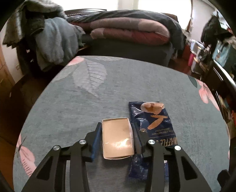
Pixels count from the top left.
Is the dark blue snack wrapper at (x=155, y=118) nearer than 20cm to the camera or not?
Yes
Would the small open cardboard tray at (x=117, y=138) be farther from the viewpoint than the grey flowered tablecloth at (x=88, y=96)?
No
If I'm looking through this camera, how far away is the point at (x=116, y=42), in centimeters? Round it.
Approx. 50cm
Depth of the point at (x=164, y=35) from the viewer, in centimeters? Round it.
Approx. 32cm
How far do you reckon the point at (x=164, y=35) is from the grey flowered tablecloth at (x=88, y=96), in centimeters? Round it.
Approx. 46cm
